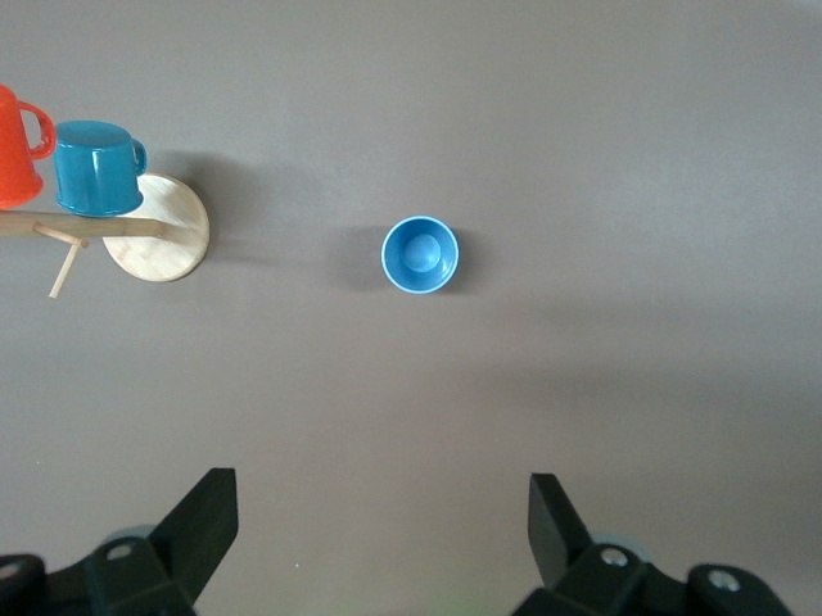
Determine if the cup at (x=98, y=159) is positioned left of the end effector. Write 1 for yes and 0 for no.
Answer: 1
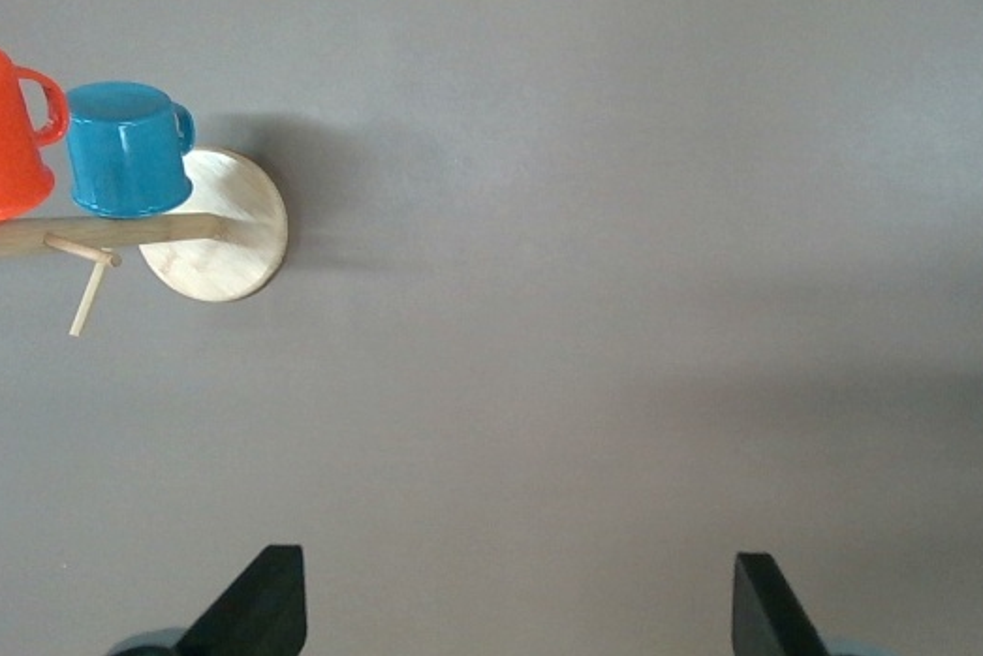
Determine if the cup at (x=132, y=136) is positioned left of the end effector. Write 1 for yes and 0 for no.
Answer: 1
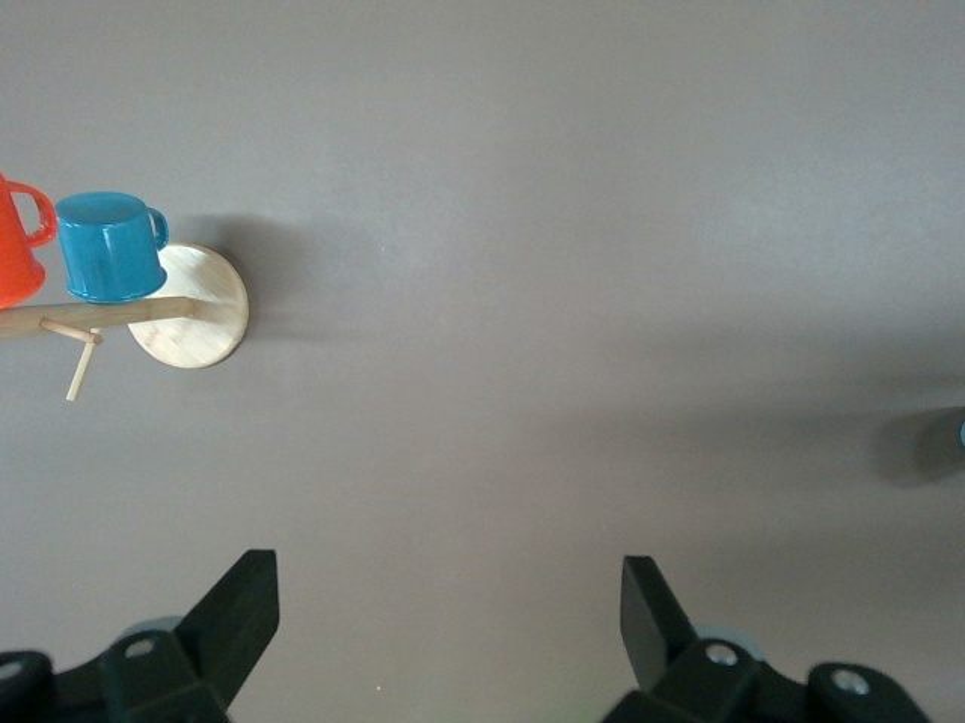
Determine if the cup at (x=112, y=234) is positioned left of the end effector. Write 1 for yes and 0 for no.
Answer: 1
